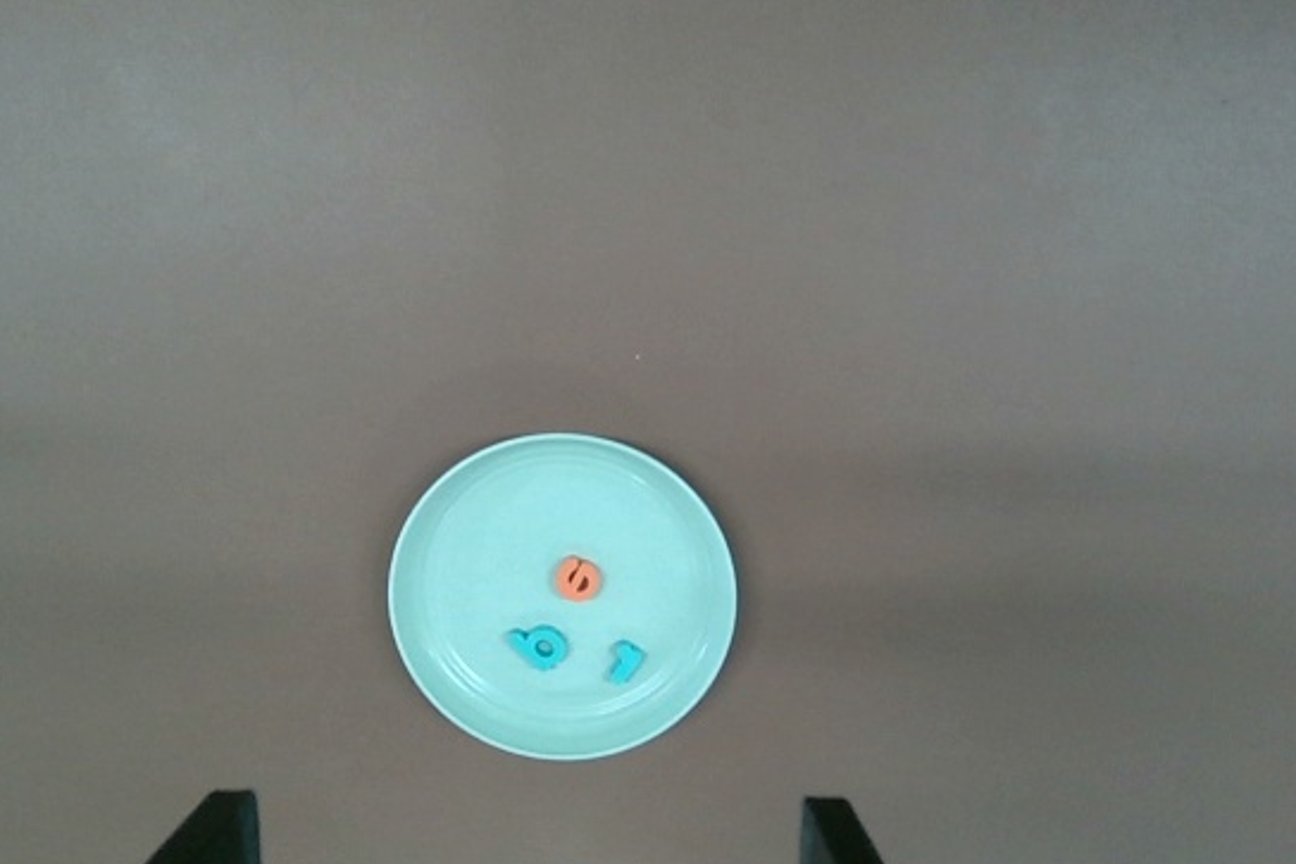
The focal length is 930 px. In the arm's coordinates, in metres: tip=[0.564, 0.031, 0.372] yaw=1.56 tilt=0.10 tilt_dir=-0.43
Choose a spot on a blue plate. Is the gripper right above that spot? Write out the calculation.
Blue plate: at (549, 674)
Going straight down, the gripper lands at: (600, 454)
Error right in the picture ~ -0.033 m
Error up in the picture ~ -0.137 m
Picture right, in the arm's axes = (cos(yaw), sin(yaw)) = (cos(1.56), sin(1.56)) = (0.011, 1.000)
Picture up, in the arm's axes = (-sin(yaw), cos(yaw)) = (-1.000, 0.011)
Move = error right * picture right + error up * picture up = -0.033 * (0.011, 1.000) + (-0.137) * (-1.000, 0.011) = (0.137, -0.035) m
Target = tip + move = (0.564, 0.031) + (0.137, -0.035) = (0.701, -0.004) m
Length of the move = sqrt(0.137**2 + (-0.035)**2) = 0.141 m
Lined up (within 0.02 m)? 0.141 >= 0.02, so no
